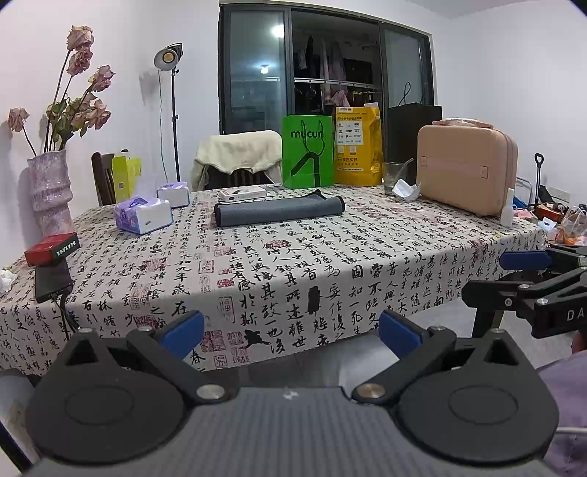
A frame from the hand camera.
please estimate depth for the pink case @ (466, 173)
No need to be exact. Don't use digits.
sixty-one centimetres
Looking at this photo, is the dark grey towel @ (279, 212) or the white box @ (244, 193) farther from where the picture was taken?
the white box
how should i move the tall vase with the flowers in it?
hold it firmly around the body and keep it upright so it doesn't tip over.
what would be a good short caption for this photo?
robot gripper facing a cluttered table
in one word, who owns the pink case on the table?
unknown
